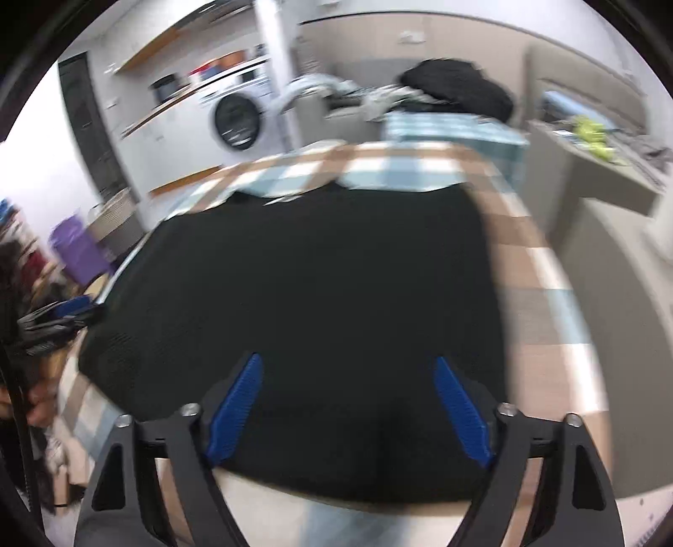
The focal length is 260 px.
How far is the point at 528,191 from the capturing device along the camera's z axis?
0.725 metres

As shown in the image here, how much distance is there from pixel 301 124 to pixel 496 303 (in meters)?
1.900

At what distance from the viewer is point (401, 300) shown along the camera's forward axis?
0.725 feet

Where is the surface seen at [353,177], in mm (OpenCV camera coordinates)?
(18, -200, 436)

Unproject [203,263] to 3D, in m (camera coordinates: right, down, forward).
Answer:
(-0.186, -0.031, 0.303)

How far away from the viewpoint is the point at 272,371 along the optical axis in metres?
0.194

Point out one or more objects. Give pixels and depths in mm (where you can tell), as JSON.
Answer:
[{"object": "checked cloth", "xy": [525, 261], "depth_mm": 236}, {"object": "grey cabinet", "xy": [609, 235]}, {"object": "black garment", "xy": [294, 294], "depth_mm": 246}]

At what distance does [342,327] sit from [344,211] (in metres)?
0.175

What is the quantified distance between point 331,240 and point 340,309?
0.322 feet

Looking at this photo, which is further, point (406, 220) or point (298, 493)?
point (406, 220)

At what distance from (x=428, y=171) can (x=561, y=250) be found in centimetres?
57.0

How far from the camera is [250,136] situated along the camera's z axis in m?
1.836

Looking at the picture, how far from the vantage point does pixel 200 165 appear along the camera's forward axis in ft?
7.126

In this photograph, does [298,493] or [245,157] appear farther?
[245,157]

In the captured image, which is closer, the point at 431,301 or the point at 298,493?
the point at 298,493

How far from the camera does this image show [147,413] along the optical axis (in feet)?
0.558

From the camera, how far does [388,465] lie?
0.130m

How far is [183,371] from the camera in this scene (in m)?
0.200
